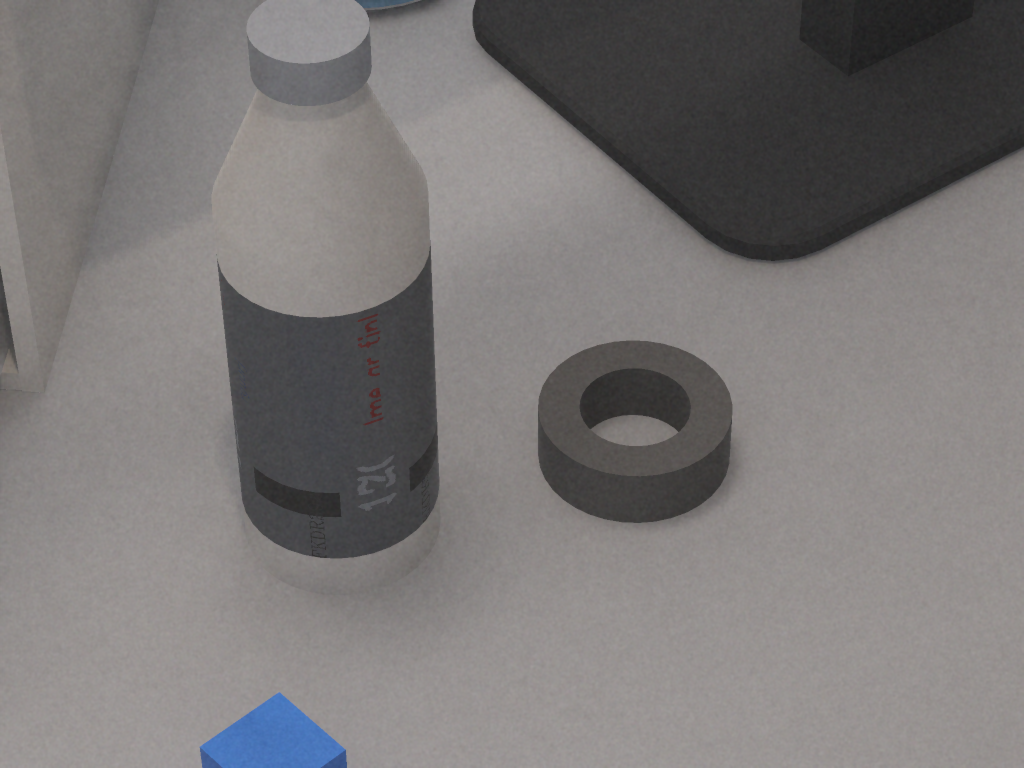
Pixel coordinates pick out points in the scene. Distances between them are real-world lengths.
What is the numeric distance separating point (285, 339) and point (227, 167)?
0.046 metres

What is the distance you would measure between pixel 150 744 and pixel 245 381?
100 mm

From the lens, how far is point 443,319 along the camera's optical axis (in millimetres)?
894

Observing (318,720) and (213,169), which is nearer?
(318,720)

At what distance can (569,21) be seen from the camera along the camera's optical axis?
0.986 meters

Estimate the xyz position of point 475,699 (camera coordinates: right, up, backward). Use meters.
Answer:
(-0.010, -0.085, -0.785)

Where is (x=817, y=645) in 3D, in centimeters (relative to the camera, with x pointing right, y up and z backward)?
(8.3, -7.1, -79.8)

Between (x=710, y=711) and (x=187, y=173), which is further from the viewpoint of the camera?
(x=187, y=173)

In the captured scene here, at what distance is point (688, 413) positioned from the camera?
845mm

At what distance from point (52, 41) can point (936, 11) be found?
11.81 inches

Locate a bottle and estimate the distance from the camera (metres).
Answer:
(327,310), 0.739 metres

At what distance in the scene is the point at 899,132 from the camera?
0.942 metres

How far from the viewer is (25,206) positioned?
835 millimetres

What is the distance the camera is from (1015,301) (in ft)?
2.946

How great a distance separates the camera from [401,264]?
0.741 metres

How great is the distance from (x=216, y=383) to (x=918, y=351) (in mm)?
212

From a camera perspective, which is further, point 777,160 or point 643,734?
point 777,160

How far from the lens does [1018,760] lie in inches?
30.25
